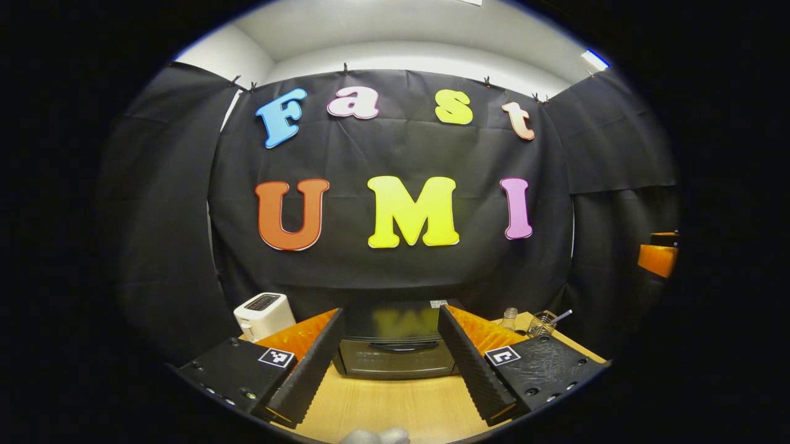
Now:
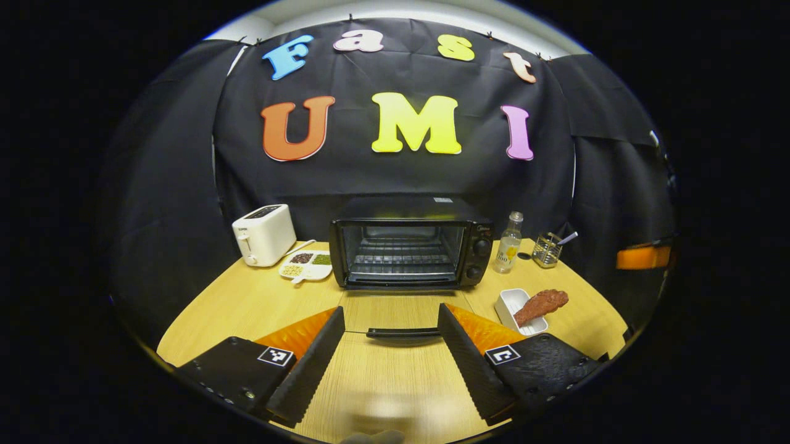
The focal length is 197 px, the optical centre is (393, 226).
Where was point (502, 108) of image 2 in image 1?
[501, 183]
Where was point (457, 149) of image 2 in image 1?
[454, 239]
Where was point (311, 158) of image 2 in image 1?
[307, 250]
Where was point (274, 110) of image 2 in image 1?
[269, 189]
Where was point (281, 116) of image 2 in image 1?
[275, 198]
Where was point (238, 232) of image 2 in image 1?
[240, 320]
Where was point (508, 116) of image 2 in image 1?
[507, 191]
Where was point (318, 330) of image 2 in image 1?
on the gripper
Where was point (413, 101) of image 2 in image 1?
[410, 186]
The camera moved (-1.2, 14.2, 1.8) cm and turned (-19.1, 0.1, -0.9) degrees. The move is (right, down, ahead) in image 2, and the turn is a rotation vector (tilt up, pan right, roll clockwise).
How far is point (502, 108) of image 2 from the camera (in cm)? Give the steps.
Same point in image 1: (501, 183)
Lens distortion: too large to triangulate
Estimated depth ≈ 56.9 cm
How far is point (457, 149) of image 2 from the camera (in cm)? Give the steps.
Same point in image 1: (454, 239)
Lens distortion: too large to triangulate
Estimated depth ≈ 64.4 cm
